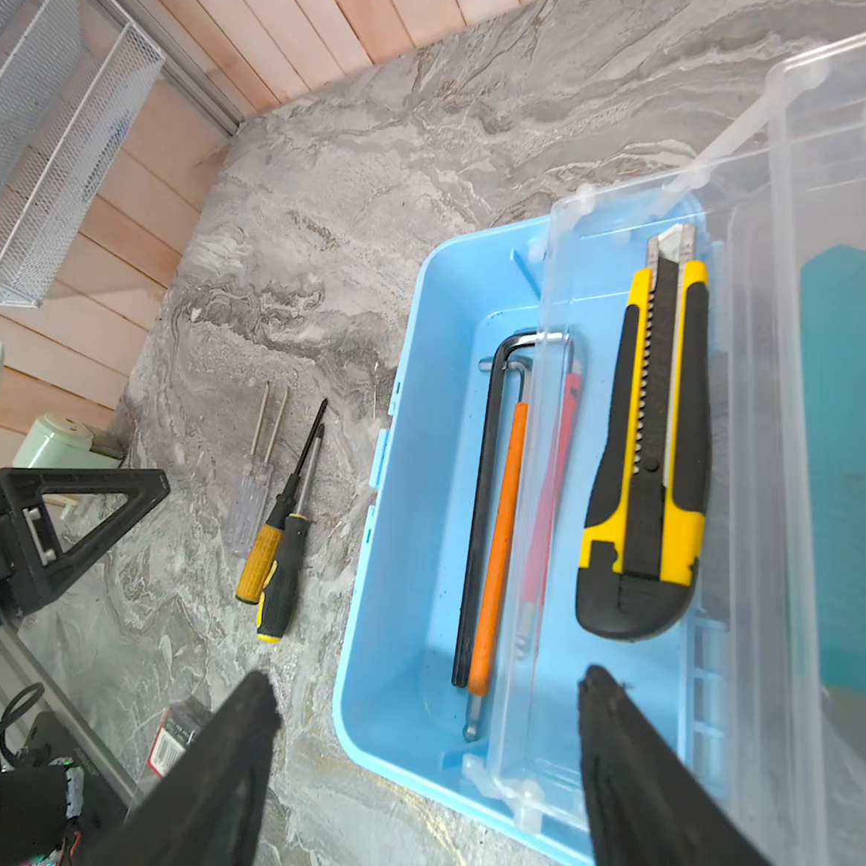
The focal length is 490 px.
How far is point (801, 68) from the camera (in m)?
0.159
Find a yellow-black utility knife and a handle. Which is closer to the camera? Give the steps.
Yellow-black utility knife: pixel (645, 517), depth ≈ 17.4 cm
Handle: pixel (492, 596), depth ≈ 27.6 cm
Comparison: 17.4 < 27.6
Answer: yellow-black utility knife
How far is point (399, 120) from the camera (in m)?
0.512
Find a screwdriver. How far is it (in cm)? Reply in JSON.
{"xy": [266, 544], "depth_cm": 37.9}
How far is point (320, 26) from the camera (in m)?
0.598
